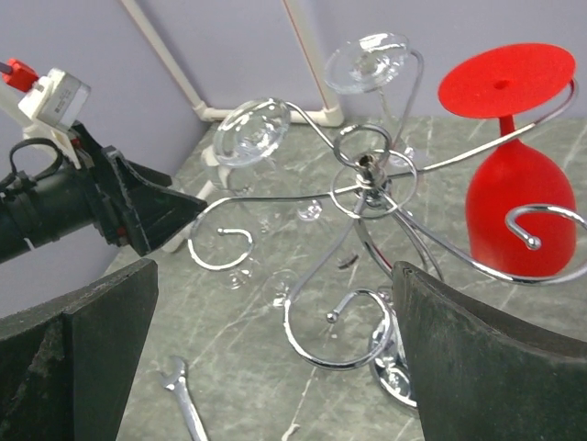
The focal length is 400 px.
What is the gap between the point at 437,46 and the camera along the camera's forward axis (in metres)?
0.630

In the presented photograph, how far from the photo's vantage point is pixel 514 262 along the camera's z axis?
313 millimetres

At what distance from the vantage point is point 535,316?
1.561 ft

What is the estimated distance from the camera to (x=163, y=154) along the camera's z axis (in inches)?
36.76

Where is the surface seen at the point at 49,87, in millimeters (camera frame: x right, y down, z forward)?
(-184, -100, 294)

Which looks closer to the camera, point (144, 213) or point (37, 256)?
point (144, 213)

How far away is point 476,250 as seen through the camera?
344 mm

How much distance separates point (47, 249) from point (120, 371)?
2.451 feet

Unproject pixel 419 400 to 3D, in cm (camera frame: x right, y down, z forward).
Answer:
(3.7, 5.3, 11.8)

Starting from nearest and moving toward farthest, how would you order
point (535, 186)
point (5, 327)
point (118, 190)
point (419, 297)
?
1. point (5, 327)
2. point (419, 297)
3. point (535, 186)
4. point (118, 190)

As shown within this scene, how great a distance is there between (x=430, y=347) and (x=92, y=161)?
313 mm

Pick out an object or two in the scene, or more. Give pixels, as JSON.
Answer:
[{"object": "wine glass", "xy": [502, 184]}]

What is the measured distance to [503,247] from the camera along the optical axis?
308 millimetres

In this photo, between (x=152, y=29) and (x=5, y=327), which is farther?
(x=152, y=29)

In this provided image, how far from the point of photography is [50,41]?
701 mm

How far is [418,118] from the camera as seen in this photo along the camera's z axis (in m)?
0.752

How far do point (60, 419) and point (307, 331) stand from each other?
0.502m

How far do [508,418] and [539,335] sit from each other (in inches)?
0.78
